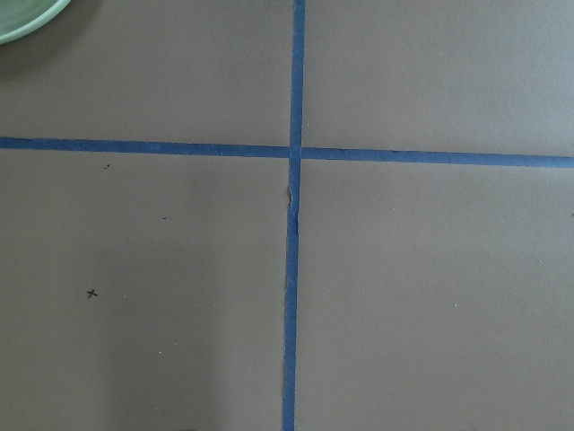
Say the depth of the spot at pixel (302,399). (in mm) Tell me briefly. That's 349 mm.
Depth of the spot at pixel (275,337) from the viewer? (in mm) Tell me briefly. Roughly 352 mm.
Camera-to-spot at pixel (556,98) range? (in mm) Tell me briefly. Somewhere near 376 mm.
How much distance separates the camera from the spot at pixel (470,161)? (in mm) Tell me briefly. That's 369 mm.
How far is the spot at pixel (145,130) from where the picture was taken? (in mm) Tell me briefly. The depth is 356 mm.
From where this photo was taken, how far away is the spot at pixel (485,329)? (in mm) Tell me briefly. The spot at pixel (485,329) sits about 361 mm away.
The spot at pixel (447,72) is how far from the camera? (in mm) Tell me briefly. It's roughly 373 mm from the lens.
